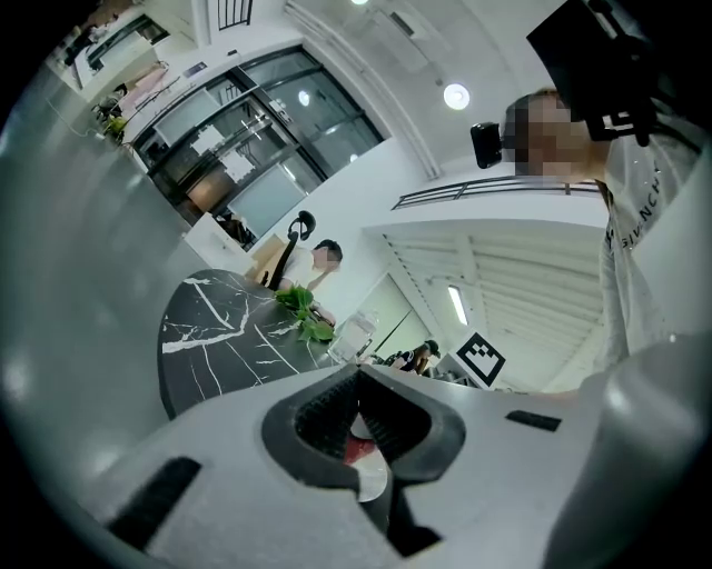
3D dist the surface at (368, 277) to the surface at (327, 247): 8 feet
3D dist the surface at (456, 287) to the surface at (216, 349): 10 feet
3D dist the surface at (460, 273) to the surface at (266, 246): 11 feet
depth at the surface at (267, 237): 9 feet
the surface at (368, 277) depth estimate: 12 feet
range to the surface at (456, 287): 8 feet
the surface at (460, 273) z-depth: 9 feet
camera-nearest of the surface at (266, 246) and the surface at (327, 247): the surface at (327, 247)
